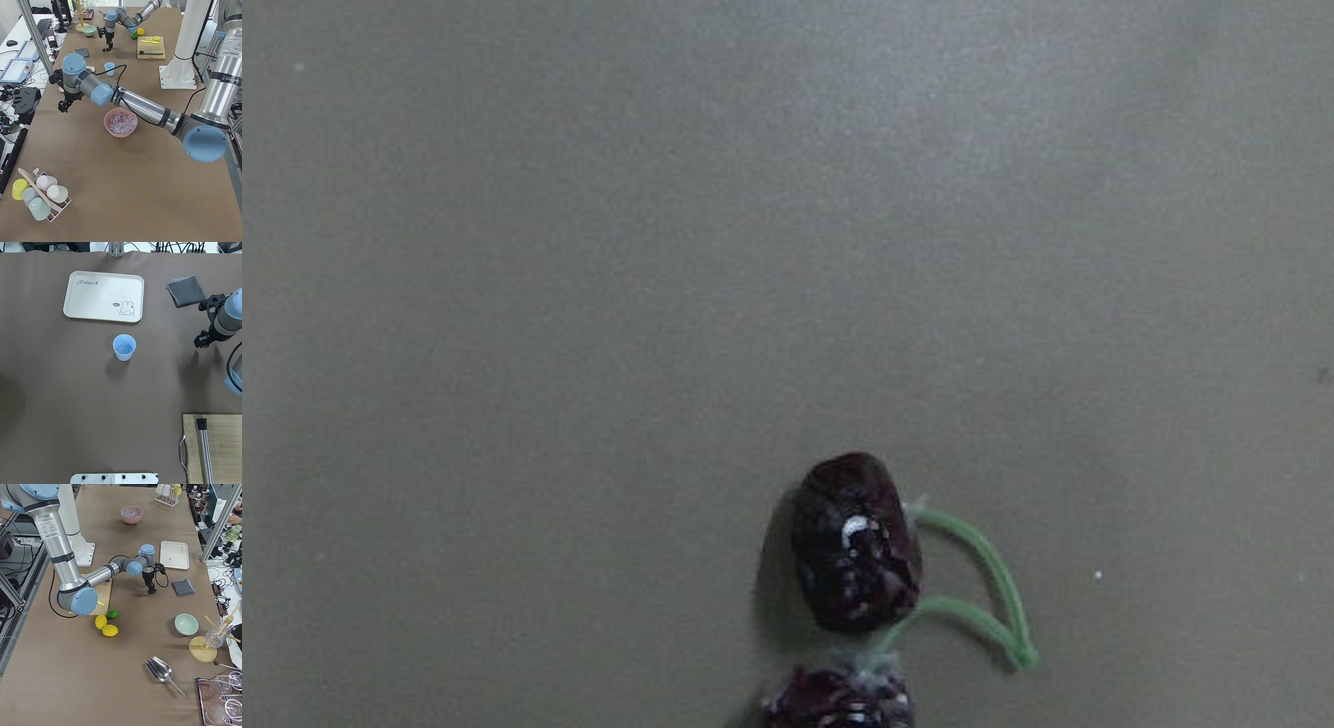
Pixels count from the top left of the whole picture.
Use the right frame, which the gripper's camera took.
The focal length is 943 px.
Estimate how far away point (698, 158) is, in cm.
17.7
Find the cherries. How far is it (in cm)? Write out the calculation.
Position in the image: (853, 569)
Opposite edges: (821, 463), (882, 626)
Size in the image = √((882 − 821)² + (626 − 463)²) = 174 px
True size ≈ 2.8 cm
Distance = focal length × true size / size in the image = 943 × 2.8 / 174 = 15.2 cm
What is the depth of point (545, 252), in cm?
17.2
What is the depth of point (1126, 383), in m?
0.184
